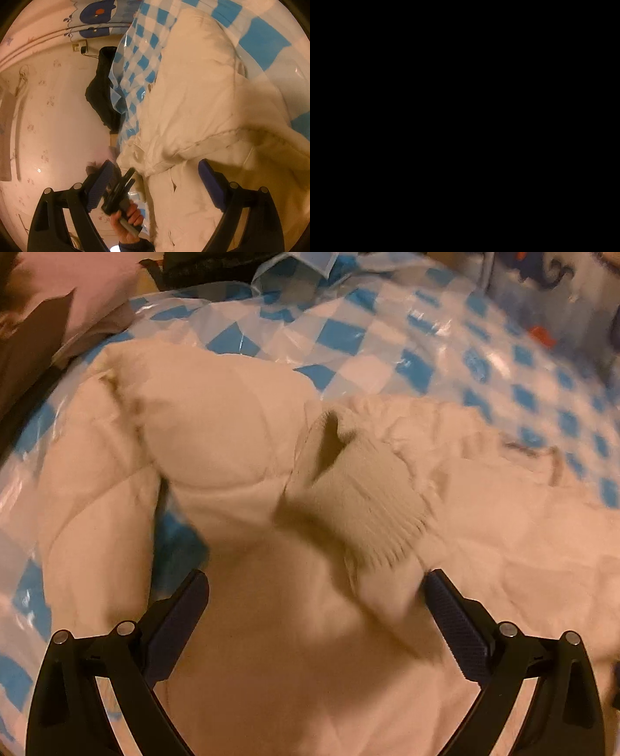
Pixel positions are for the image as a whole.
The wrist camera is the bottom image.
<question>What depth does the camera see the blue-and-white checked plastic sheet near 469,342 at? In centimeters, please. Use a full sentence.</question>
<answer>The camera sees the blue-and-white checked plastic sheet near 469,342 at a depth of 32.3 cm.</answer>
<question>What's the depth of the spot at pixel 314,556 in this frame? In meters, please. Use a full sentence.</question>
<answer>The spot at pixel 314,556 is at a depth of 0.150 m.</answer>
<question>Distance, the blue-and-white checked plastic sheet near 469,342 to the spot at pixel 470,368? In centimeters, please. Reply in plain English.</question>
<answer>Straight-line distance, the blue-and-white checked plastic sheet near 469,342 to the spot at pixel 470,368: 6.5 cm.</answer>
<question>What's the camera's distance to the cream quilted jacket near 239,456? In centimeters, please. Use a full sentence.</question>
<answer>Relative to the camera, the cream quilted jacket near 239,456 sits at a depth of 13.4 cm.</answer>
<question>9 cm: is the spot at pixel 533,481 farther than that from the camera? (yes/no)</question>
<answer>Yes</answer>
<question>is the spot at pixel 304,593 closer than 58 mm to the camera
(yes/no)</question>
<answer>No</answer>
